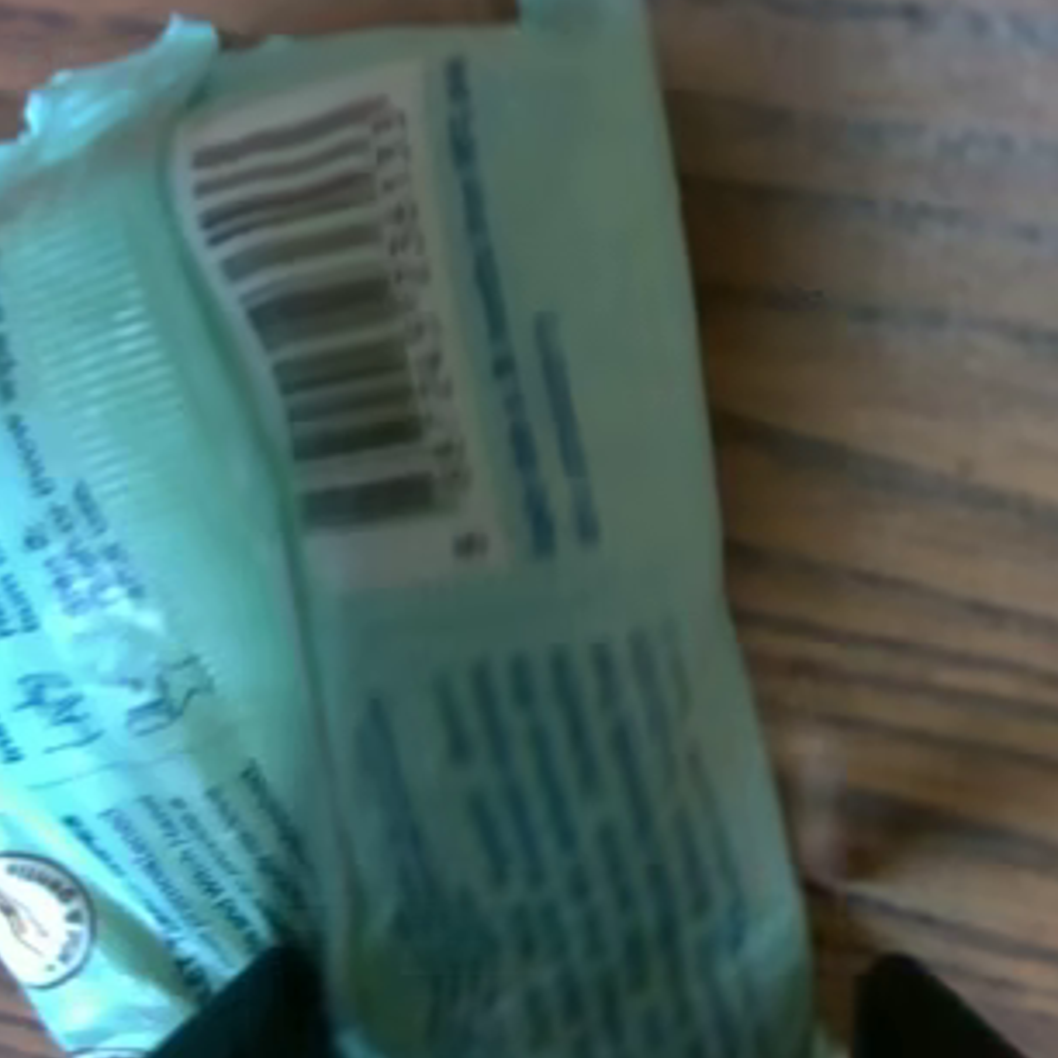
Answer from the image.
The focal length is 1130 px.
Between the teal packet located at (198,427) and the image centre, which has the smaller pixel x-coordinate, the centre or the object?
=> The object.
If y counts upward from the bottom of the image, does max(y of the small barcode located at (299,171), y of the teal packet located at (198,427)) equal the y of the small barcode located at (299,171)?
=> Yes.
